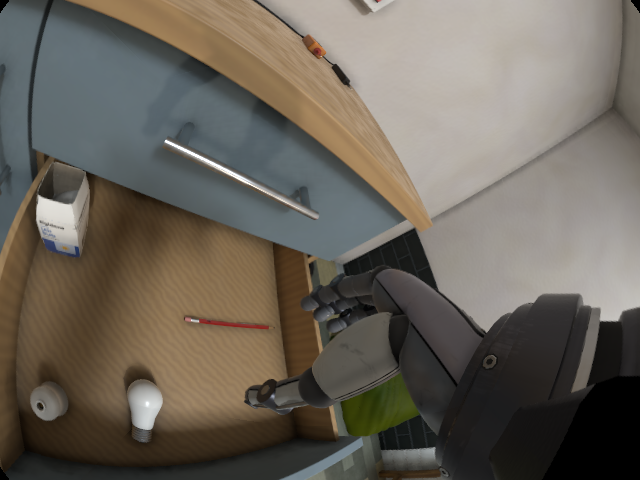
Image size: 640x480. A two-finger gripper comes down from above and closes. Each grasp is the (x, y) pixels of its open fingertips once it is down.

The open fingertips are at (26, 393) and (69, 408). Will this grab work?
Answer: Yes

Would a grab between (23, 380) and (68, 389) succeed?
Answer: No

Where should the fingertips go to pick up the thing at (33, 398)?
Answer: [[35, 377], [62, 424]]

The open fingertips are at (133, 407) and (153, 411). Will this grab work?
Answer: No

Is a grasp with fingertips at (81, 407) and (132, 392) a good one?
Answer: No

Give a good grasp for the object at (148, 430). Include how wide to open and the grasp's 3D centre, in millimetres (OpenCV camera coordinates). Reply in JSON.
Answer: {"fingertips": [[119, 404], [166, 414]], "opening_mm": 63, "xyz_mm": [-216, 207, 177]}

